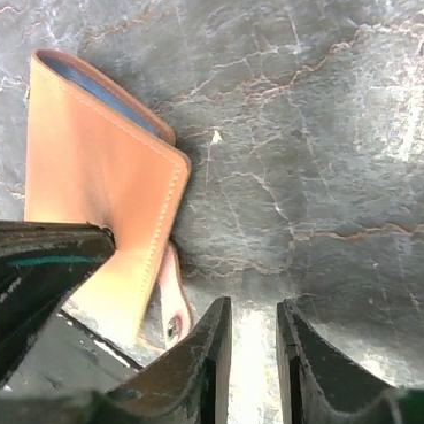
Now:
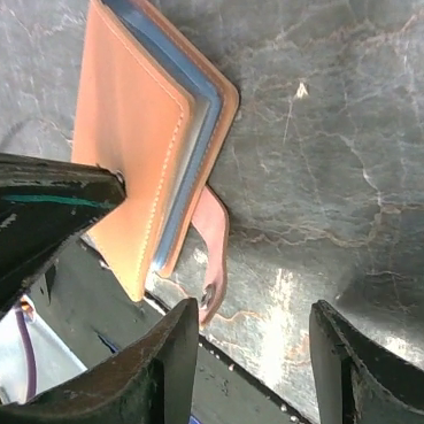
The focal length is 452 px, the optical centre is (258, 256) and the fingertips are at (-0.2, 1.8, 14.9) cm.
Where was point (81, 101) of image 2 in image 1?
[31, 157]
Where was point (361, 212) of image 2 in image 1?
[277, 241]
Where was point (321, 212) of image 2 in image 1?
[244, 244]
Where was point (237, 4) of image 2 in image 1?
[156, 64]
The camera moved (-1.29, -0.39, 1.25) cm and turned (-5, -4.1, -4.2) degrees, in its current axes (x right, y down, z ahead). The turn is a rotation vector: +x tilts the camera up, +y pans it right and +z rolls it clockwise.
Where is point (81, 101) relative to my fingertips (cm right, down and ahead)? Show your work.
Match in image 1: (31, 157)
Lens distortion: small
Without the rotation = (31, 157) rotated by (5, 4.1, 4.2) degrees = (74, 103)
Disparity in x = 74 - 81 = -7 px, too small to triangulate
Depth ≈ 18.3 cm
Right of the camera = (x - centre x) · depth / focal length = (81 - 258) · 18.3 / 452 = -7.2 cm
Down from the camera = (y - centre y) · depth / focal length = (101 - 256) · 18.3 / 452 = -6.3 cm
From the fingertips = (right, down, depth) - fingertips = (-7.2, -6.3, 18.3) - (-0.2, 1.8, 14.9) = (-7.0, -8.1, 3.4) cm
Would closing now pinch that exact spot? no
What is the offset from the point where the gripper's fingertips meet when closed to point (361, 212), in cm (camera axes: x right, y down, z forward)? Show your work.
Match in image 1: (277, 241)
Lens distortion: small
Without the rotation = (277, 241) rotated by (5, 4.1, 4.2) degrees = (312, 204)
Disparity in x = 312 - 361 = -49 px
Pixels from centre = 312 - 258 = 54 px
Depth = (focal length · move right - pixels from centre · move ahead) / disparity = (452 · (-1.29) - 54 · 1.25) / (-49) = (-583.08 - 67.5) / (-49) = -650.58 / (-49) = 13.3 cm
Right of the camera = (x - centre x) · depth / focal length = (361 - 258) · 13.3 / 452 = 3.0 cm
Down from the camera = (y - centre y) · depth / focal length = (212 - 256) · 13.3 / 452 = -1.3 cm
From the fingertips = (right, down, depth) - fingertips = (3.0, -1.3, 13.3) - (-0.2, 1.8, 14.9) = (3.2, -3.1, -1.6) cm
Would closing now pinch that exact spot? no
